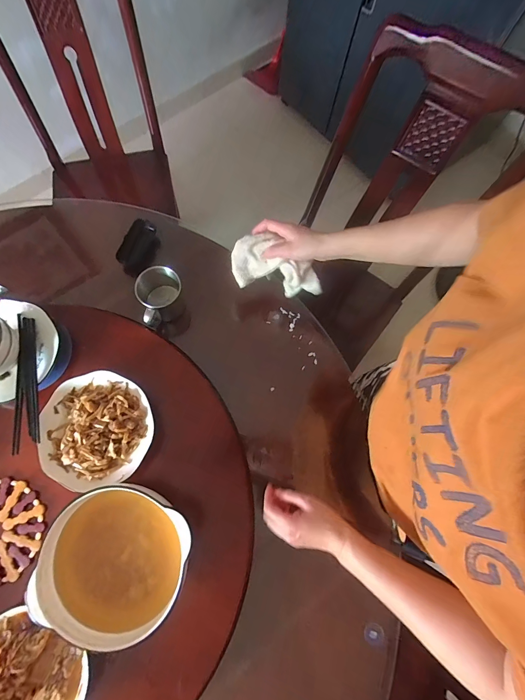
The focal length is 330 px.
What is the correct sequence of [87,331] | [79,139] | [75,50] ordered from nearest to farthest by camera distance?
[87,331]
[75,50]
[79,139]

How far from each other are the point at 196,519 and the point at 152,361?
0.972ft

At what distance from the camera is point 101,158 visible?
1.219m

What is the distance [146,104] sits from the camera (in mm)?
1126

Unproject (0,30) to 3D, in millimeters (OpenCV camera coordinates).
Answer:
(-720, -865, 864)

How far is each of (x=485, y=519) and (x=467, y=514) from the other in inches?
0.58

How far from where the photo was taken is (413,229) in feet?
1.642

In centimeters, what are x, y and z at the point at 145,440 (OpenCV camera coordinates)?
(-19.8, 15.4, 52.1)

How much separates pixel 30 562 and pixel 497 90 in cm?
126.9

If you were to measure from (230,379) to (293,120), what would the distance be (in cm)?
199.4

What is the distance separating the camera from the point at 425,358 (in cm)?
33.7

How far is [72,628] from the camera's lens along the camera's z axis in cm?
39.2

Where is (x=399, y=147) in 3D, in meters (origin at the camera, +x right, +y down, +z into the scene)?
(0.320, -0.485, 0.874)

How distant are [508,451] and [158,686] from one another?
0.579 m

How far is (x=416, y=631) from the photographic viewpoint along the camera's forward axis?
384 millimetres

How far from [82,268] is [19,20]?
120.3 centimetres

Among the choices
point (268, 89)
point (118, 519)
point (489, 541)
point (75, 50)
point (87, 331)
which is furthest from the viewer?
point (268, 89)

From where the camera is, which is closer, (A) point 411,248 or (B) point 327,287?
(A) point 411,248

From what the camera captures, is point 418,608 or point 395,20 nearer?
point 418,608

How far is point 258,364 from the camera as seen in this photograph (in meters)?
1.002

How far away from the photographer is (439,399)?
300mm

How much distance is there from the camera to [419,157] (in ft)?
2.784

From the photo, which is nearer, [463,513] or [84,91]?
[463,513]
